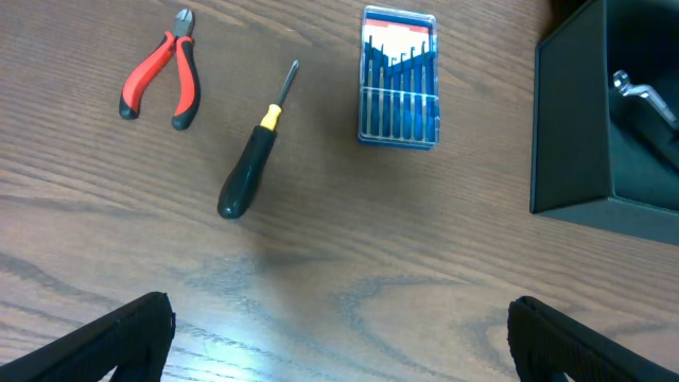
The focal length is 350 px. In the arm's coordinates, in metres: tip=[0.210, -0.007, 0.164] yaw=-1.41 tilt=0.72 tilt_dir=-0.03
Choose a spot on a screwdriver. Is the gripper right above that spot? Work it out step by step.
Screwdriver: pixel (239, 190)
Going straight down, the gripper lands at: (302, 291)
Error right in the image ≈ -0.051 m
Error up in the image ≈ 0.073 m
Image right, in the arm's axes = (cos(yaw), sin(yaw)) = (cos(-1.41), sin(-1.41)) = (0.160, -0.987)
Image up, in the arm's axes = (-sin(yaw), cos(yaw)) = (0.987, 0.160)
Move = error right · image right + error up · image up = -0.051 · (0.160, -0.987) + 0.073 · (0.987, 0.160) = (0.064, 0.062) m
New position = tip + move = (0.210, -0.007) + (0.064, 0.062) = (0.274, 0.055) m
Distance to move = √(0.064² + 0.062²) = 0.089 m
Lined up (within 0.02 m)? 0.089 ≥ 0.02, so no
